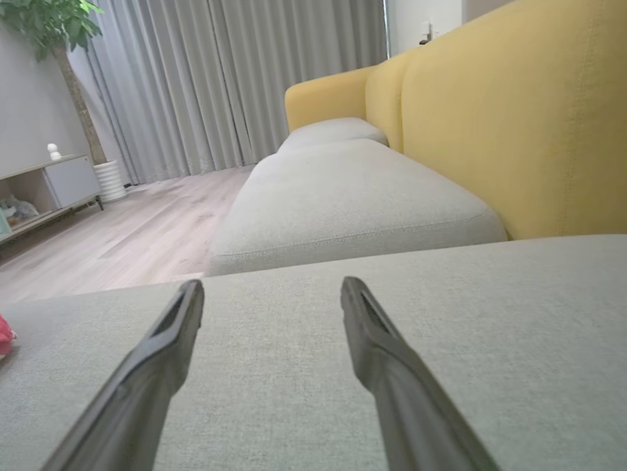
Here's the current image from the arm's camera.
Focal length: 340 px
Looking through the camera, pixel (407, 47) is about 2.6 metres away.
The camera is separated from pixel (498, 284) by 0.3 metres.
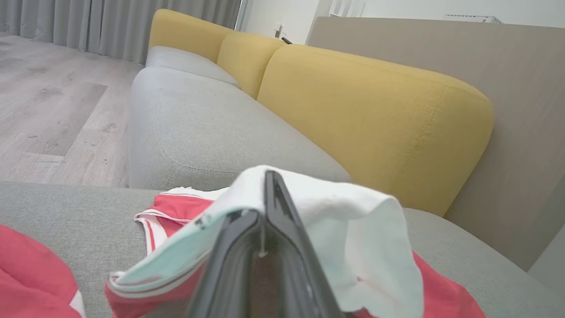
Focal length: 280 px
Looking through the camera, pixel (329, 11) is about 1.8 metres away.
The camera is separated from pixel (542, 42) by 0.8 metres.
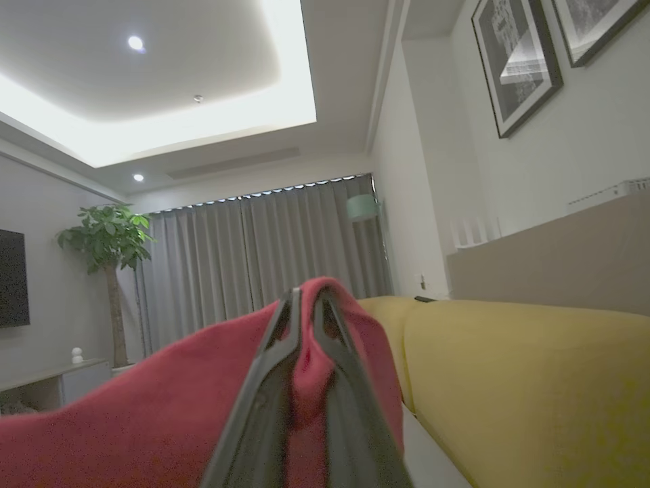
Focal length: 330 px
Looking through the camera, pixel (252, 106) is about 2.8 metres away.
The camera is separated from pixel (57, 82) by 2.2 metres.
